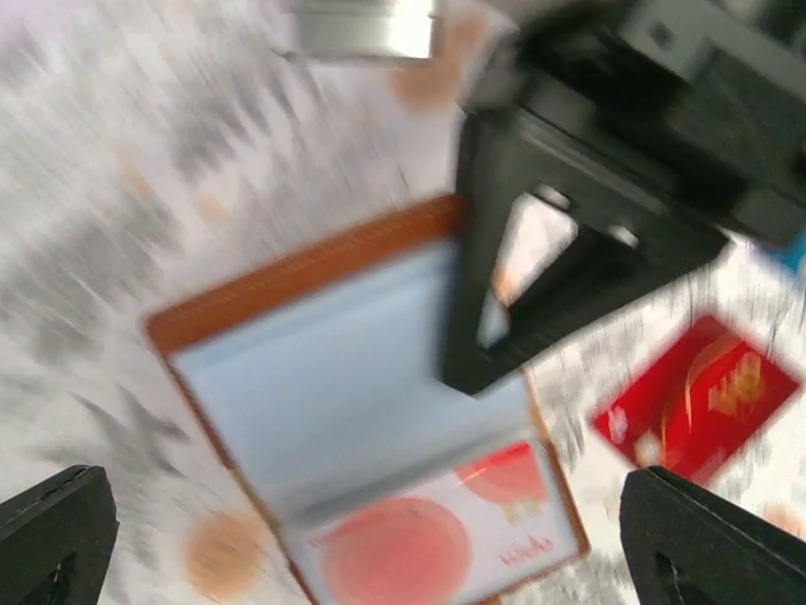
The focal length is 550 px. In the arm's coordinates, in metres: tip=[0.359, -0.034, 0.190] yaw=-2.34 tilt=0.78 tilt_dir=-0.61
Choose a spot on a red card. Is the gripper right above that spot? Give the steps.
Red card: pixel (710, 391)
Going straight down, the gripper lands at: (414, 494)
Gap right in the picture ~ 0.132 m
Gap up in the picture ~ 0.042 m
Picture right, in the arm's axes = (cos(yaw), sin(yaw)) = (cos(-2.34), sin(-2.34)) = (-0.696, -0.718)
Picture up, in the arm's axes = (-sin(yaw), cos(yaw)) = (0.718, -0.696)
Move = gap right * picture right + gap up * picture up = 0.132 * (-0.696, -0.718) + 0.042 * (0.718, -0.696) = (-0.062, -0.124) m
New position = tip + move = (0.359, -0.034) + (-0.062, -0.124) = (0.297, -0.158) m
Distance to move = sqrt((-0.062)**2 + (-0.124)**2) = 0.139 m
Lined up (within 0.02 m)? 0.139 >= 0.02, so no
